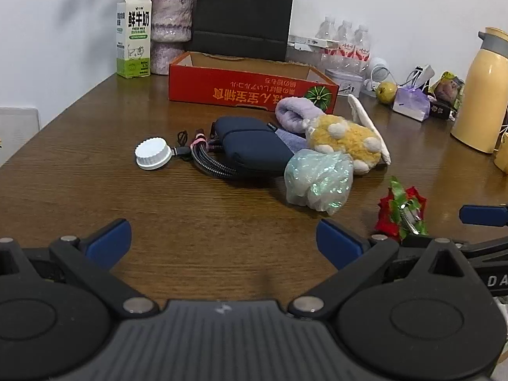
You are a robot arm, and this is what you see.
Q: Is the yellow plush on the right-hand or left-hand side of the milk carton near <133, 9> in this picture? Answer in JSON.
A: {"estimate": "right"}
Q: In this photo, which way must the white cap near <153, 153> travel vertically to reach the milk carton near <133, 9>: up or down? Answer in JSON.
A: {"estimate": "up"}
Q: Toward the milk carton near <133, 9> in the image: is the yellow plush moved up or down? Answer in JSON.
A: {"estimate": "up"}
